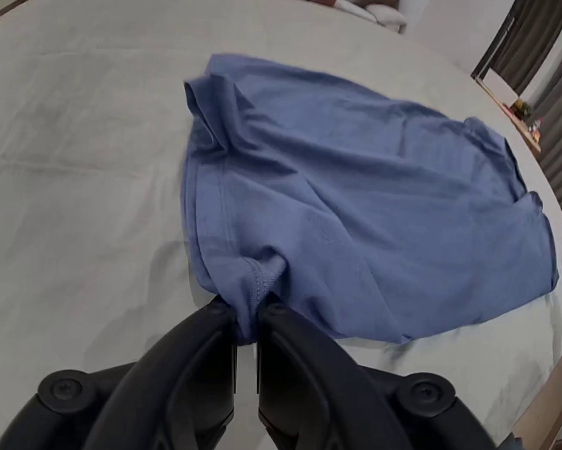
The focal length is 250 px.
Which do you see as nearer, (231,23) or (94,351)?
(94,351)

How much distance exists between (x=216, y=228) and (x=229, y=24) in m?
0.385

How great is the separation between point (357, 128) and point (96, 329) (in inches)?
11.27

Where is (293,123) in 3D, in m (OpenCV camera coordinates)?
(0.013, -0.094, 0.217)

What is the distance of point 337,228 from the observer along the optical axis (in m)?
0.169

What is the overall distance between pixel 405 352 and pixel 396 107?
29.1 centimetres

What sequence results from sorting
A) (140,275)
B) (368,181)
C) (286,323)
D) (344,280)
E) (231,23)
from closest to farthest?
(286,323) < (140,275) < (344,280) < (368,181) < (231,23)

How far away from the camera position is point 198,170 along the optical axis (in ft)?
0.565

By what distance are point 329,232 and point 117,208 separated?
5.78 inches

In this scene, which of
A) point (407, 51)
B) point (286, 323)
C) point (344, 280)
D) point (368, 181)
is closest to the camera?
point (286, 323)

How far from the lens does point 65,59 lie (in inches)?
7.31

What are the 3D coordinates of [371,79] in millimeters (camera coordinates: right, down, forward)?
(161, -234, 347)

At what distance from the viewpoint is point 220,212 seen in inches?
6.09

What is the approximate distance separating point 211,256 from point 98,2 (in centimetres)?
65.6

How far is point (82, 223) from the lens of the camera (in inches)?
5.18

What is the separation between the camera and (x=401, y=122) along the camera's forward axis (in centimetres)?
27.9

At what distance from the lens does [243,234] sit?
14.7 centimetres

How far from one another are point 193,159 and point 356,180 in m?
0.139

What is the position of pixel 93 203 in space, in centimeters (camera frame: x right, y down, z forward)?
(-13.1, -1.0, 14.0)

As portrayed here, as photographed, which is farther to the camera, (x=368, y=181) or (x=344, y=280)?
(x=368, y=181)

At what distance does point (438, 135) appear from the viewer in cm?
29.4

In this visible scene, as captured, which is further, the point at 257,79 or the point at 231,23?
the point at 231,23

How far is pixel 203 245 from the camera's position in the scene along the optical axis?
0.470 feet
